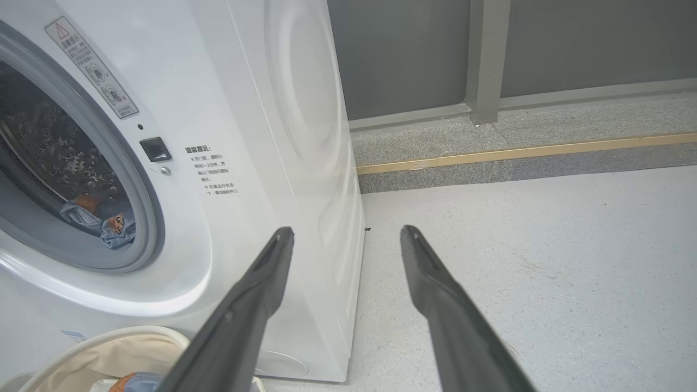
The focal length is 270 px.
Q1. Give the depth of the spot at pixel 96,54 relative to the camera.
[A] 1.841 metres [B] 0.203 metres [C] 0.883 metres [D] 0.424 metres
A1. B

Q2. I need to know which is nearer the camera, the spot at pixel 317,93 or the spot at pixel 214,22.
[A] the spot at pixel 214,22 [B] the spot at pixel 317,93
A2. A

Q3. The spot at pixel 539,349 and the spot at pixel 317,93: distance?
[A] 0.293 metres [B] 0.597 metres [C] 1.213 metres
A3. B

Q4. Find the distance between the spot at pixel 539,349 and the camera.
[A] 0.477 metres [B] 0.288 metres
A4. A

Q5. Roughly how far is the spot at pixel 282,127 from the spot at pixel 214,22 in the actual scene?
[A] 0.113 metres [B] 0.034 metres [C] 0.018 metres [D] 0.062 metres
A5. A

